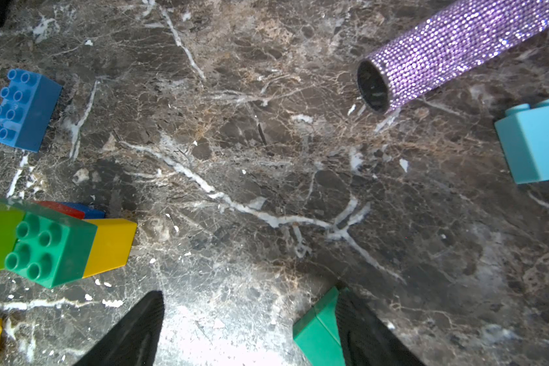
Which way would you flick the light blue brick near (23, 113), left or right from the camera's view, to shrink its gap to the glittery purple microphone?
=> Right
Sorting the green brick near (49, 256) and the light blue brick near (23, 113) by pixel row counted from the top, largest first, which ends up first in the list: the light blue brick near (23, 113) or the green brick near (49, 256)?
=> The green brick
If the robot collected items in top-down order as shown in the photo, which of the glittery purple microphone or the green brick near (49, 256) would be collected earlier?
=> The glittery purple microphone
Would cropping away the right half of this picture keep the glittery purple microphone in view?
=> No
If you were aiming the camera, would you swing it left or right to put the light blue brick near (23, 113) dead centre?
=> Left
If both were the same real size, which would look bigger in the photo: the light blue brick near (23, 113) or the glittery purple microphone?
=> The glittery purple microphone
